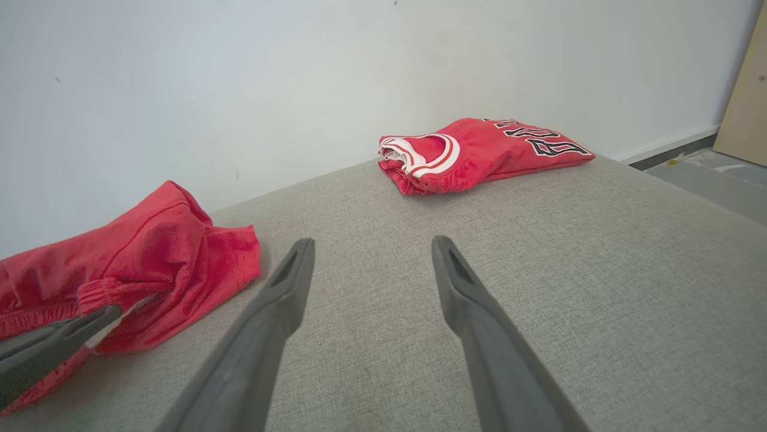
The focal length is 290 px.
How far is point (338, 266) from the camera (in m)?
0.248
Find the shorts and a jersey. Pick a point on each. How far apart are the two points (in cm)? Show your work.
Shorts: pixel (150, 264), depth ~ 21.2 cm
Jersey: pixel (480, 150), depth ~ 30.7 cm
Gap in the image plane ~ 29.7 cm
Depth gap = 30.7 - 21.2 = 9.5 cm
Distance = sqrt(gap in the image plane**2 + depth gap**2) = sqrt(29.7**2 + 9.5**2) = 31.2 cm
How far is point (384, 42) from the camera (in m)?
0.516
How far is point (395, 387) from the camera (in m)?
0.165
